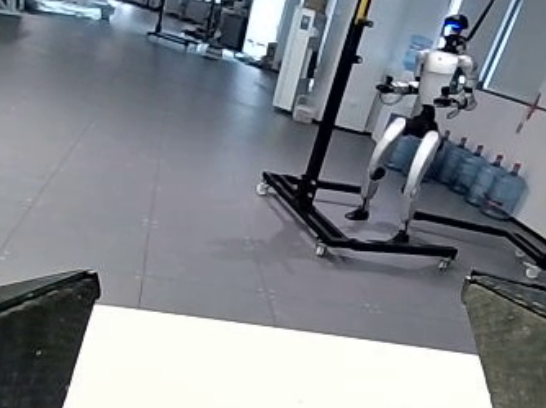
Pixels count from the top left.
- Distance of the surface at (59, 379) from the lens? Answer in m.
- 0.087 m
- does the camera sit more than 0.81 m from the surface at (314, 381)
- no
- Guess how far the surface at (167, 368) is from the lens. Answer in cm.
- 36.4 cm
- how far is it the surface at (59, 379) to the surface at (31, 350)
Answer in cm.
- 1.1 cm
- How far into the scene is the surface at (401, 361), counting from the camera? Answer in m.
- 0.450 m
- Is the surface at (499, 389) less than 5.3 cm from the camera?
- no
